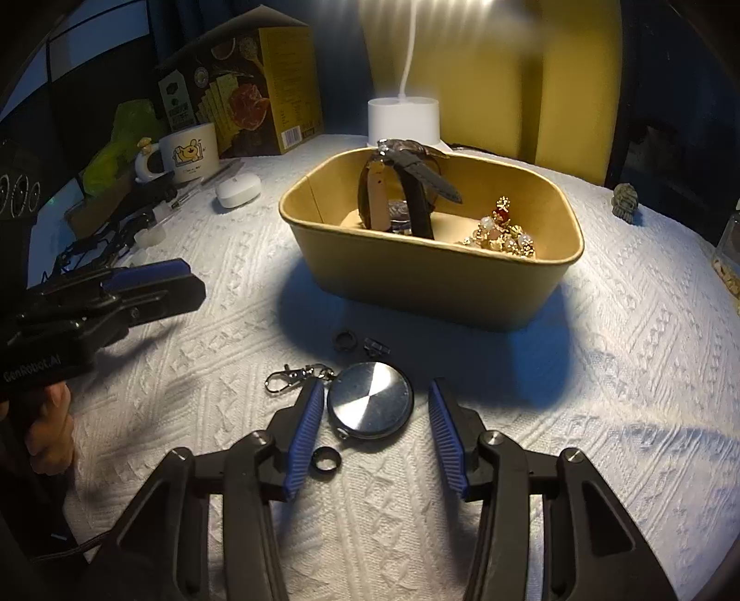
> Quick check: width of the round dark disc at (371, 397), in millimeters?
37 millimeters
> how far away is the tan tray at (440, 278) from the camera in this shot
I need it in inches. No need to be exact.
5 inches
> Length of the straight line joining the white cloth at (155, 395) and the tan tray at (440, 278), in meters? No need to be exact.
0.18 meters
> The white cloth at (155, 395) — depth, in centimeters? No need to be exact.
13 centimeters
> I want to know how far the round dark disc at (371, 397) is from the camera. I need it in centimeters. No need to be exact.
12 centimeters
